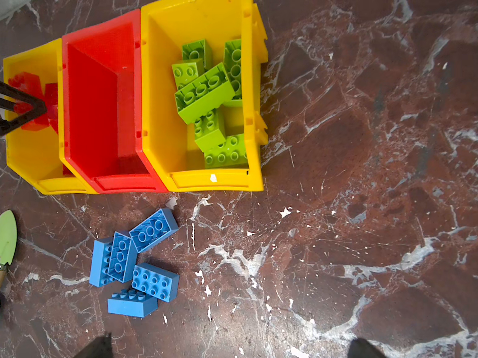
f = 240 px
### Want the blue lego at (158, 226) closer to the image centre? Push it from which side, right or left?
Left

### Which side edge of the image is the blue lego at (158, 226) not close to, left or right?
Right

### If the image is revealed gradually from the bottom up, which of the blue lego at (158, 226) or the blue brick at (155, 281) appears first?
The blue brick

### Were the photo reflected across its vertical midline, where would the blue brick at (155, 281) end up, left or right?
Right

